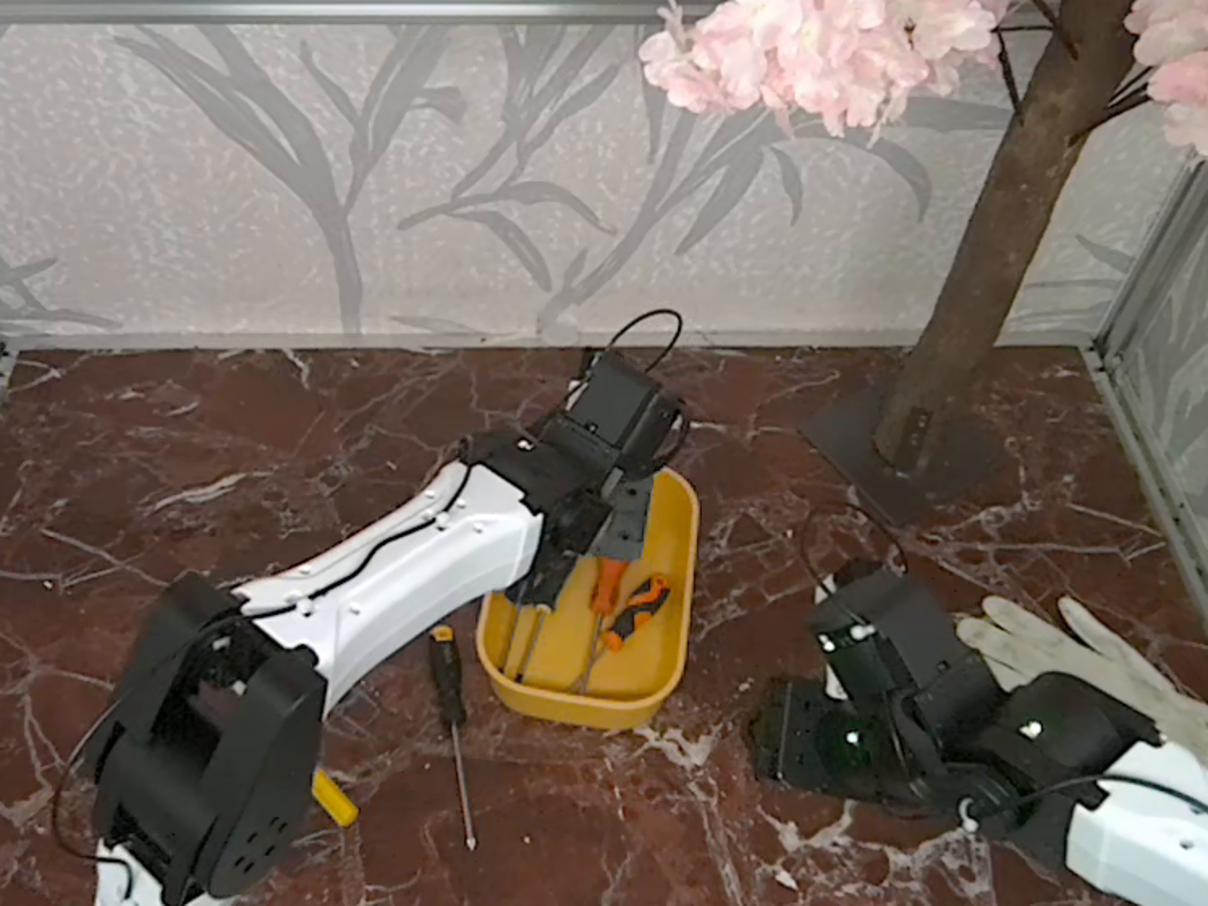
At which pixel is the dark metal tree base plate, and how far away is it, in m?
(979, 469), 1.126 m
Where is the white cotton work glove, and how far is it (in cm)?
(1013, 646), 99.8 cm
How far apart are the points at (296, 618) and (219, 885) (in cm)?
12.3
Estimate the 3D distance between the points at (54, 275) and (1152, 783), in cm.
105.4
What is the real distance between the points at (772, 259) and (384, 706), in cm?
59.3
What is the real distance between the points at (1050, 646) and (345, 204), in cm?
74.5
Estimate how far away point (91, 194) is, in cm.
112.6
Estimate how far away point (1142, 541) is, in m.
1.079
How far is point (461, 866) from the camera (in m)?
0.888
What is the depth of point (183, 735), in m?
0.559
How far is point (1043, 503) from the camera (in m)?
1.104
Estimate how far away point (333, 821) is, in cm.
90.2
